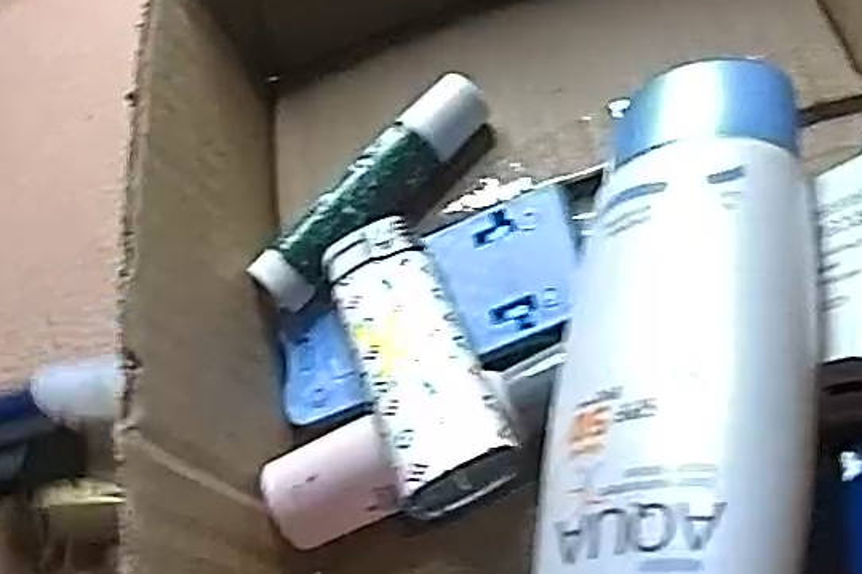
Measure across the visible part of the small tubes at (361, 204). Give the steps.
Physical size ≈ 7.0 cm
Edges: (270, 296), (477, 89)
Apparent size = sqrt((477 - 270)^2 + (296 - 89)^2) = 293 px
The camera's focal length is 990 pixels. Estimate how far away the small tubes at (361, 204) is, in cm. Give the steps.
Distance from the camera = focal length * physical size / apparent size = 990 * 7.0 / 293 = 23.7 cm
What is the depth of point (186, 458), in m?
0.18
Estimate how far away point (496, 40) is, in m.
0.26
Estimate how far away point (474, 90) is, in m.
0.23
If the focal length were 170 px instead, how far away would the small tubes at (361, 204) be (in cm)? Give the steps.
Distance from the camera = focal length * physical size / apparent size = 170 * 7.0 / 293 = 4.1 cm
